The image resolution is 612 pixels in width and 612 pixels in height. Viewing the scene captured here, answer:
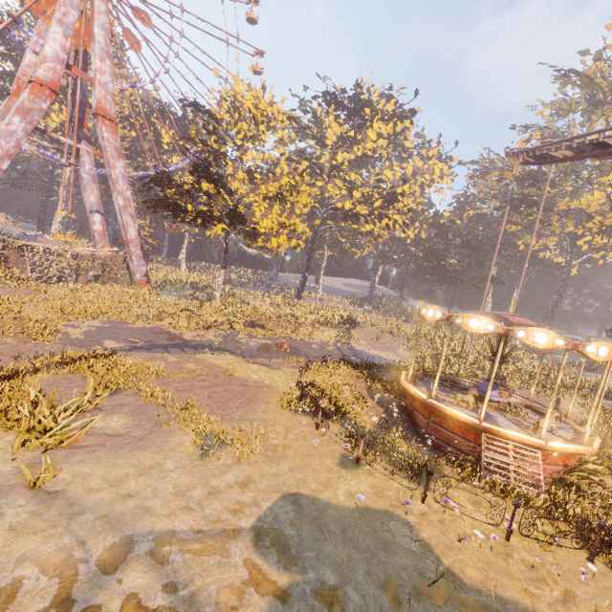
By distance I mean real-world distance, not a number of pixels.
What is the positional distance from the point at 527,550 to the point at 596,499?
5.83 m

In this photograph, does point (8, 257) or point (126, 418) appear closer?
point (126, 418)

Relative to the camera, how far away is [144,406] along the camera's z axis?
9.90 meters

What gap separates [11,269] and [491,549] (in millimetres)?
35809

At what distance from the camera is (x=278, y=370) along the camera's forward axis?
16.4 m

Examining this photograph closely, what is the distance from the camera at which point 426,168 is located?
187 ft

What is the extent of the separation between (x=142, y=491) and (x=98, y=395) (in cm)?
453

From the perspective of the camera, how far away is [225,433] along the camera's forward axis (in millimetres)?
9031

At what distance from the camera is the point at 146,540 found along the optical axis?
555cm

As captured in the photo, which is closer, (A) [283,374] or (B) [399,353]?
(A) [283,374]

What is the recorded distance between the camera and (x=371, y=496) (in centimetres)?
800

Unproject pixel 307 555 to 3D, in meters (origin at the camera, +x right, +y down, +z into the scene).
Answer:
(0.03, 4.84, 5.95)

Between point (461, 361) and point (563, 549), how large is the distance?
1714 centimetres

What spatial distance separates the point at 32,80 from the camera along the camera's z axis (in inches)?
898

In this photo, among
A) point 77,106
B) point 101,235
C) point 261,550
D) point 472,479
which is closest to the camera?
point 261,550

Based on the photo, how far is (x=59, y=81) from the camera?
24109mm

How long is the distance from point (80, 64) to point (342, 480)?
1484 inches

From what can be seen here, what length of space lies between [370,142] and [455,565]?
42135 millimetres

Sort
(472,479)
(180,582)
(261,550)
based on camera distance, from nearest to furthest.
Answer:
(180,582) < (261,550) < (472,479)

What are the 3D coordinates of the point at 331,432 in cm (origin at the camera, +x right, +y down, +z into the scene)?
(90, 451, 1088)

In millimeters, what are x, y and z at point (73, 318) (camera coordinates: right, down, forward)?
(-14755, 818, 19391)

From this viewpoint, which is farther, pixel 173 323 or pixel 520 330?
pixel 173 323

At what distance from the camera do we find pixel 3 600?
4.30 meters
